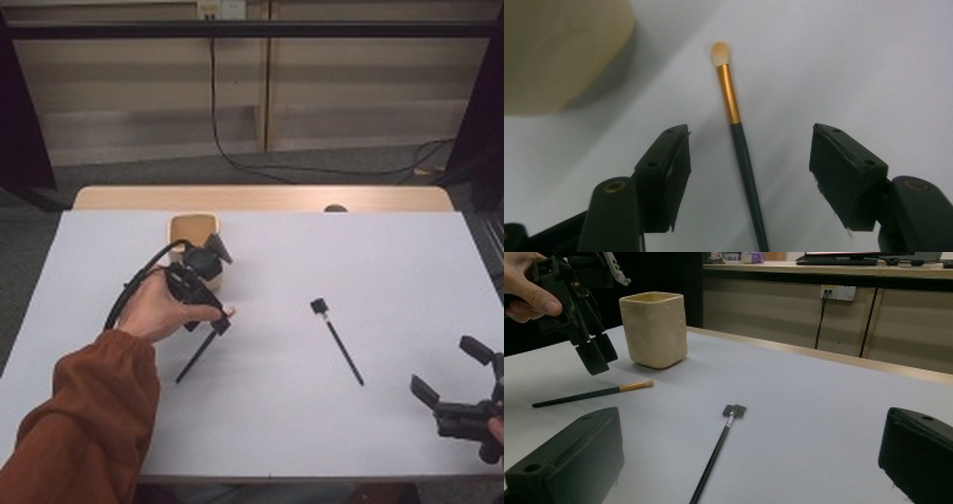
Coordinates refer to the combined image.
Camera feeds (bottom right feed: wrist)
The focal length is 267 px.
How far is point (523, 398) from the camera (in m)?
0.370
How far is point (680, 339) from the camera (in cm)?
44.8
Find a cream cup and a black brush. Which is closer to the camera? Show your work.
Cream cup: pixel (653, 328), depth ~ 40.2 cm
Black brush: pixel (714, 457), depth ~ 25.7 cm
Depths: 25.7 < 40.2
Answer: black brush
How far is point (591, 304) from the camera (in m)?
0.360
